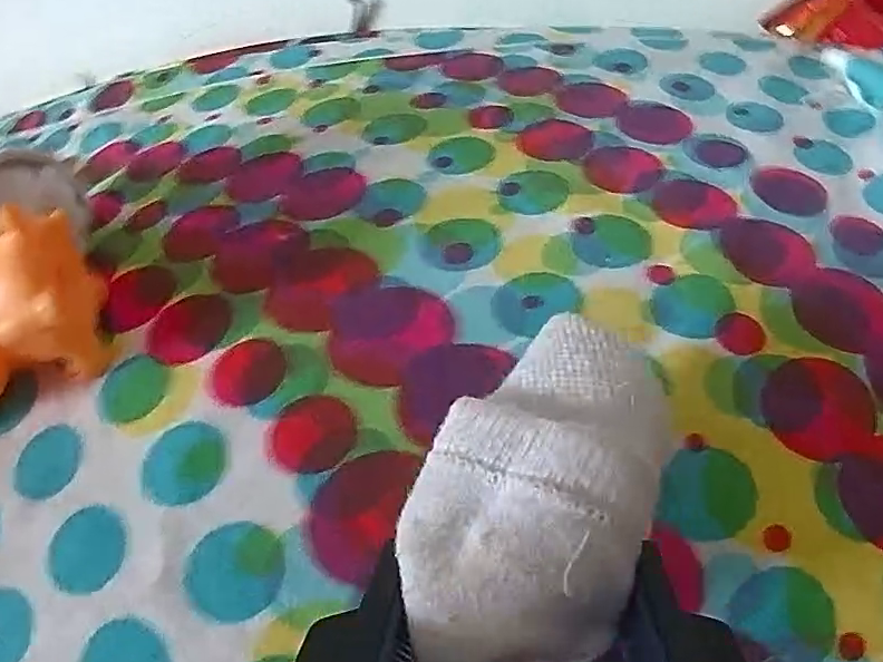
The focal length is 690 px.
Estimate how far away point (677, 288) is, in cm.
18.8
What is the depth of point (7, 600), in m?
0.131
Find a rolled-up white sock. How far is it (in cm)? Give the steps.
Location: (522, 526)
Edges: (416, 479), (639, 549)
Size in pixels = sqrt((639 - 416)^2 + (549 - 479)^2) = 234 px
Real size ≈ 3.7 cm
Distance from the camera = focal length * real size / size in pixels = 690 * 3.7 / 234 = 10.9 cm
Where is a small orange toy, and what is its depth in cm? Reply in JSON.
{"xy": [20, 305], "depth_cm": 14.6}
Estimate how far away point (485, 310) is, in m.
0.185
